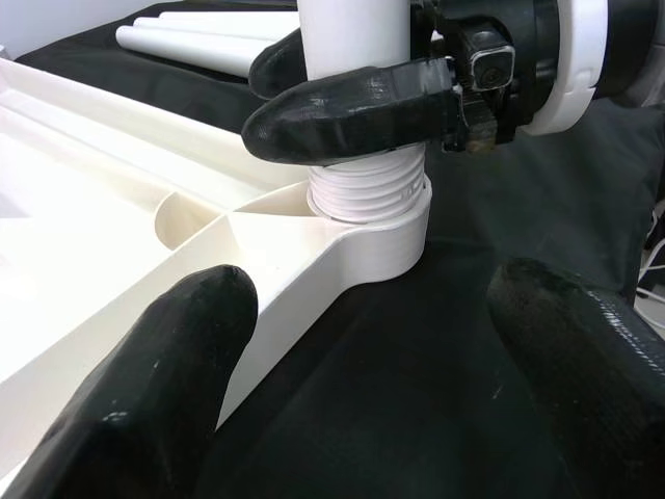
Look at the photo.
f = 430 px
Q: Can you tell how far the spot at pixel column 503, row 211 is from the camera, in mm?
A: 222 mm
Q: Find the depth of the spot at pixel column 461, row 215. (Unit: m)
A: 0.222 m
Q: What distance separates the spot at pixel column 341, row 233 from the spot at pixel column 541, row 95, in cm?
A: 8.5 cm
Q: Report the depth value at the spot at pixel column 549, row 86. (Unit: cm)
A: 12.5 cm
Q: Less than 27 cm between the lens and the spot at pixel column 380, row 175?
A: Yes
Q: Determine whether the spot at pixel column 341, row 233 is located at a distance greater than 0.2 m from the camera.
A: No
